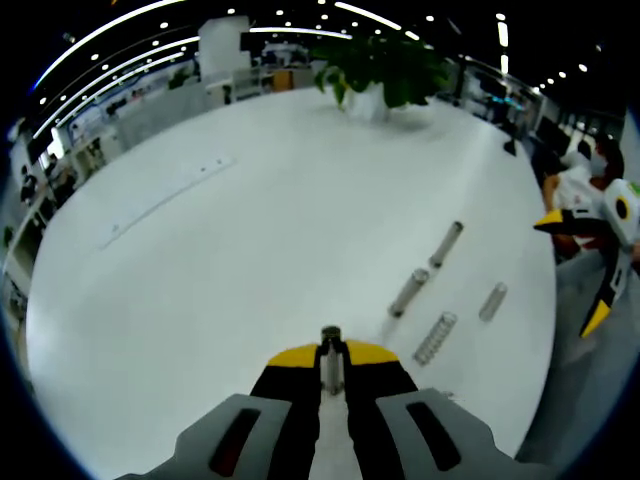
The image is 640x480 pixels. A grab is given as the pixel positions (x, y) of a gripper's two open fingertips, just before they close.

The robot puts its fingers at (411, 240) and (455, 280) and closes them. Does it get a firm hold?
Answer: No

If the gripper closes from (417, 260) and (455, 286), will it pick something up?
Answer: No

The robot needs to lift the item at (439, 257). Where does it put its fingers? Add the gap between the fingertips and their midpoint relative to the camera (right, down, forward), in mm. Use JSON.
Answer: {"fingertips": [[424, 229], [466, 264]], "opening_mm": 58, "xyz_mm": [119, 2, 188]}

